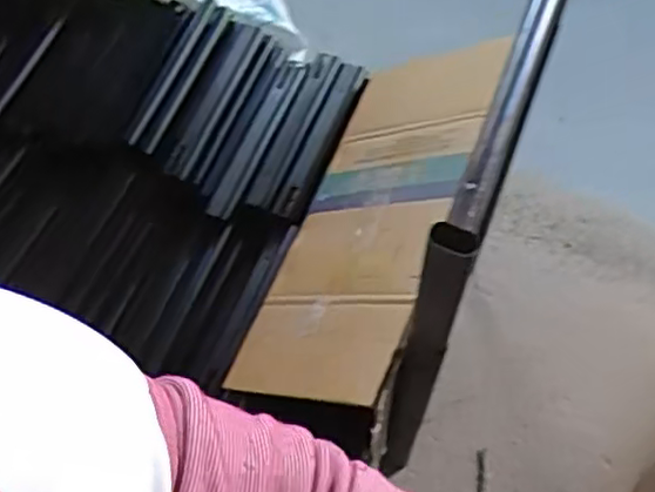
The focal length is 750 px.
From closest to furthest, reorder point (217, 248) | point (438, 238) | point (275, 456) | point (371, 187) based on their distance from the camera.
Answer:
point (275, 456), point (438, 238), point (371, 187), point (217, 248)

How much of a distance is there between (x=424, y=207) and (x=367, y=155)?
0.752 feet

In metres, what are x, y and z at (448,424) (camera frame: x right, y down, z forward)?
(0.230, 0.335, 1.373)

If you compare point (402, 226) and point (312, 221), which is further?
point (312, 221)

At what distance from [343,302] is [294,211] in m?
0.27

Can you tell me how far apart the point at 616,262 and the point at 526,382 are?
1.132ft

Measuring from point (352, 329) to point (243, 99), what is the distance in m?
0.61

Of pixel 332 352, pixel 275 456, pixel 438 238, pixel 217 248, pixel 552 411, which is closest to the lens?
pixel 275 456

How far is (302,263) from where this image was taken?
111.3 centimetres

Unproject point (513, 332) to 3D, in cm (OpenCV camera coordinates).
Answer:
(36.4, 17.0, 143.5)

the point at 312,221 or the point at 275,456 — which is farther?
the point at 312,221

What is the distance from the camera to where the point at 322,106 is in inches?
51.69

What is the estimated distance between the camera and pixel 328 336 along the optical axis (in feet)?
3.08

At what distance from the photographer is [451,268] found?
656mm

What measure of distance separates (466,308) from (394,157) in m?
0.45

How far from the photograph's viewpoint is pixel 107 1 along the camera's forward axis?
1403 mm

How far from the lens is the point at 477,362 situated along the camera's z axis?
141.1cm

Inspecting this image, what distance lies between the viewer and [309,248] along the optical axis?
112.8 cm

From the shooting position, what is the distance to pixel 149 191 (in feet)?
4.21

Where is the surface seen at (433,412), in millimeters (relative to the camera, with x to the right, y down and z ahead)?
(202, 314, 1381)

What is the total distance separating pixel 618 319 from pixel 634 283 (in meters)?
0.10

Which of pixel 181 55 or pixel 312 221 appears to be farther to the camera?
pixel 181 55

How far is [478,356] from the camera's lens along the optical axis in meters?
1.41
